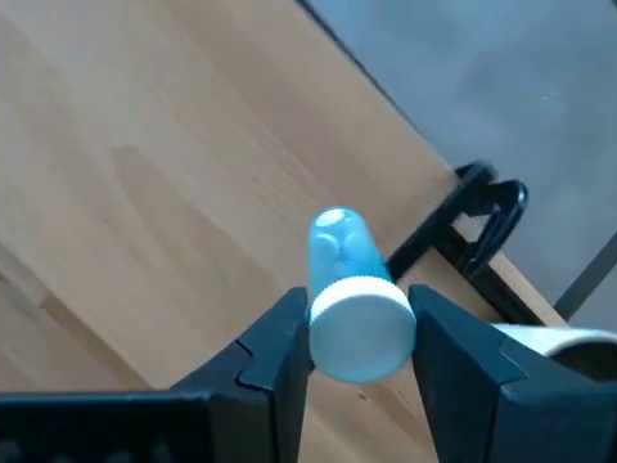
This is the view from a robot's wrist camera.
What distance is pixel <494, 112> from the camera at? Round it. 126 cm
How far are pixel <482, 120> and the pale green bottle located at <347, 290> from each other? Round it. 132 cm
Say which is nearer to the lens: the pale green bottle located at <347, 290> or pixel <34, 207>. The pale green bottle located at <347, 290>
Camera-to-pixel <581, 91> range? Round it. 130 cm
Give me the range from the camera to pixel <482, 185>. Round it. 21 cm
